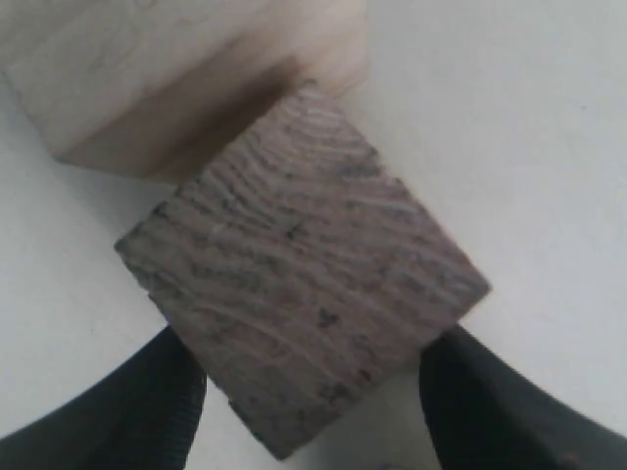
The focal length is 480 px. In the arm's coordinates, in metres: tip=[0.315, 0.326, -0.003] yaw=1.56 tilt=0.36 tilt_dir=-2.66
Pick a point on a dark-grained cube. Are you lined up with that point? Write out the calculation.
Dark-grained cube: at (305, 284)
Where the gripper would land: (309, 344)
Error right in the image ≈ 0.004 m
Error up in the image ≈ 0.021 m
Image right, in the arm's axes = (cos(yaw), sin(yaw)) = (cos(1.56), sin(1.56)) = (0.011, 1.000)
Image up, in the arm's axes = (-sin(yaw), cos(yaw)) = (-1.000, 0.011)
Move = error right × image right + error up × image up = 0.004 × (0.011, 1.000) + 0.021 × (-1.000, 0.011) = (-0.021, 0.004) m
Target = tip + move = (0.315, 0.326) + (-0.021, 0.004) = (0.294, 0.330) m
Length of the move = √((-0.021)² + 0.004²) = 0.021 m
Lined up (within 0.02 m)? 0.021 ≥ 0.02, so no
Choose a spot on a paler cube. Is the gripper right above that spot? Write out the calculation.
Paler cube: at (168, 69)
Where the gripper would land: (309, 344)
Error right in the image ≈ -0.018 m
Error up in the image ≈ 0.056 m
Image right, in the arm's axes = (cos(yaw), sin(yaw)) = (cos(1.56), sin(1.56)) = (0.011, 1.000)
Image up, in the arm's axes = (-sin(yaw), cos(yaw)) = (-1.000, 0.011)
Move = error right × image right + error up × image up = -0.018 × (0.011, 1.000) + 0.056 × (-1.000, 0.011) = (-0.056, -0.017) m
Target = tip + move = (0.315, 0.326) + (-0.056, -0.017) = (0.259, 0.309) m
Length of the move = √((-0.056)² + (-0.017)²) = 0.059 m
Lined up (within 0.02 m)? 0.059 ≥ 0.02, so no
